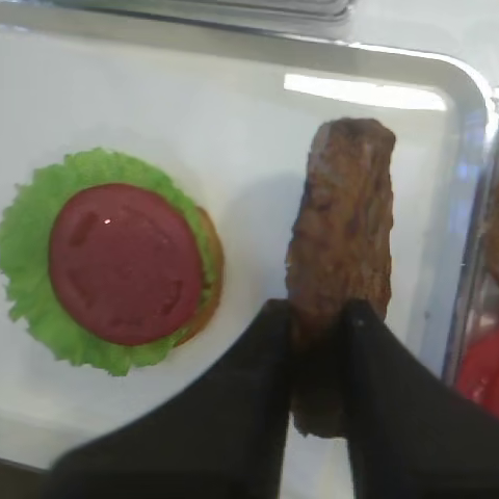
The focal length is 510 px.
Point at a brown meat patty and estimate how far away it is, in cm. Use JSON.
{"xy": [339, 255], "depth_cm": 11.0}
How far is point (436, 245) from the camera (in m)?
0.27
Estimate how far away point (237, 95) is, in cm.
27.3
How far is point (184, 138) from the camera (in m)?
0.28
